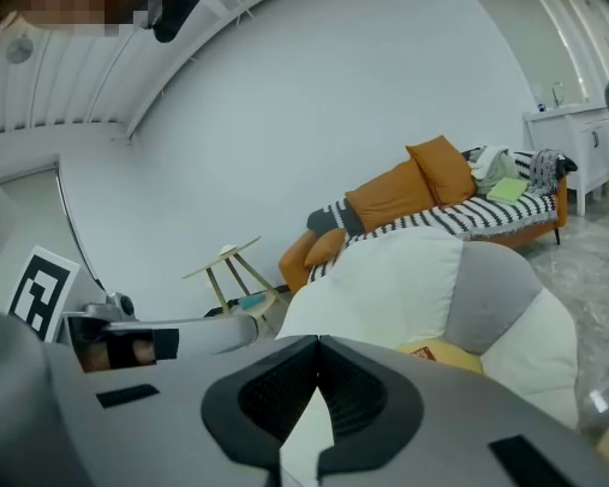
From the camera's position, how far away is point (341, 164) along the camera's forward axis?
1324mm

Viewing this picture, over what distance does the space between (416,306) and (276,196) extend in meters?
1.371

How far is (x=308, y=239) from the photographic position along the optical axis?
129.3cm

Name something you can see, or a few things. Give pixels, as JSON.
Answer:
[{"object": "white cabinet", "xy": [574, 140]}]

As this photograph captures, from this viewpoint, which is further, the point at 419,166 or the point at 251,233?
the point at 251,233

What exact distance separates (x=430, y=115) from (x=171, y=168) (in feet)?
8.602

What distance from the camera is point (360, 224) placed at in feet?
4.184

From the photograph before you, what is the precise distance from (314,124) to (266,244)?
1150 mm

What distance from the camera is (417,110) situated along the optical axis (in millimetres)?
1013

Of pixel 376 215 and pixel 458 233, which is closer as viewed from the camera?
pixel 458 233

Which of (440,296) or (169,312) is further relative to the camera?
(169,312)

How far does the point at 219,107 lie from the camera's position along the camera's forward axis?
4.666 ft

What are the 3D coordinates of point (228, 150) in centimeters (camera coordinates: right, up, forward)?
(-71.7, 86.6, 154.4)

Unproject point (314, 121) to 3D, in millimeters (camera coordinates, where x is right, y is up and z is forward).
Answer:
(62, 956, 1267)

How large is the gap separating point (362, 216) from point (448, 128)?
0.975 meters

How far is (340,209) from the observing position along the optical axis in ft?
4.491

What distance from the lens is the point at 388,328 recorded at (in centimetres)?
52.7

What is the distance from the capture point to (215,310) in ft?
7.281
